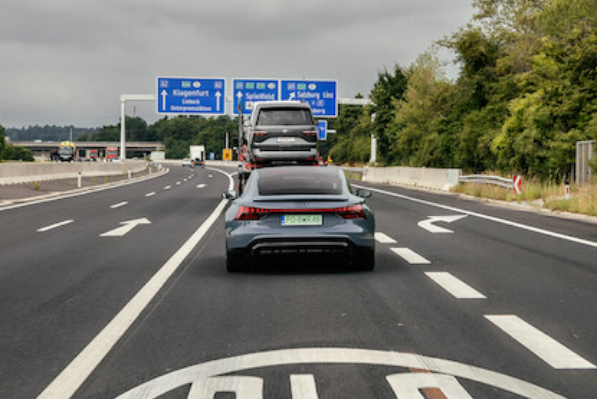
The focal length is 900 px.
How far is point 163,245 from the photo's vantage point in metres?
14.7

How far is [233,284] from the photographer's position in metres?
10.1

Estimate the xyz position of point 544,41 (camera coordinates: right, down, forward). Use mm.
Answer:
(11388, -7314, 41603)

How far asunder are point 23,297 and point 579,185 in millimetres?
23582

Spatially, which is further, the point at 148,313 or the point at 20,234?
the point at 20,234

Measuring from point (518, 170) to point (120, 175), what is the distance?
3290 centimetres

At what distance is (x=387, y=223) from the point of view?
1939 centimetres

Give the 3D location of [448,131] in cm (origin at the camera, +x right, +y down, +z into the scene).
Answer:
(1028, -464, 6168)

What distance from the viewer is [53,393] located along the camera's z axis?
5334 millimetres

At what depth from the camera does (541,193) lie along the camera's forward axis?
30176mm

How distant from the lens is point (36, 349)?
6668 millimetres

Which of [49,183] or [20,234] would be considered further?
[49,183]

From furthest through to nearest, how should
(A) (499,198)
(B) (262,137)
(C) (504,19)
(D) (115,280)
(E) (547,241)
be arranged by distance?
(C) (504,19) → (A) (499,198) → (B) (262,137) → (E) (547,241) → (D) (115,280)

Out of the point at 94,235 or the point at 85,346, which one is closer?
the point at 85,346

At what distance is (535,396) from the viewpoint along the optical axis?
5.07 meters

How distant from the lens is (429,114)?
239 ft

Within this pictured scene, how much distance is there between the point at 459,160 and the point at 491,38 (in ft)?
33.2

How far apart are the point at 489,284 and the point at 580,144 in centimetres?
2114

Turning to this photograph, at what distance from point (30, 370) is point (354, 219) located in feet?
18.5

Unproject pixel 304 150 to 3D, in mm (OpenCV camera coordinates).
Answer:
(167, -1332, 24793)

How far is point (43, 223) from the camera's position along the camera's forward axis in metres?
19.7

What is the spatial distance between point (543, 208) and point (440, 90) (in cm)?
3908

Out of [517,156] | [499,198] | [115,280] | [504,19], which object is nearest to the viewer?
[115,280]
